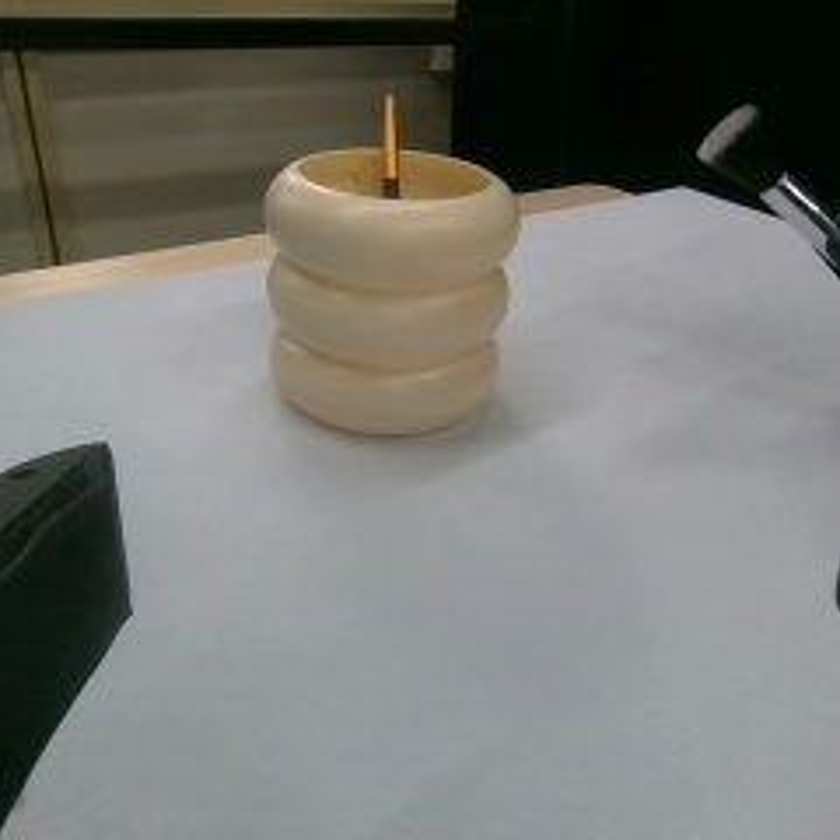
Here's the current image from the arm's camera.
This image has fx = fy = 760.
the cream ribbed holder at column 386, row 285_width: 9.5cm
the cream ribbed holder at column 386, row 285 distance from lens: 27.8cm
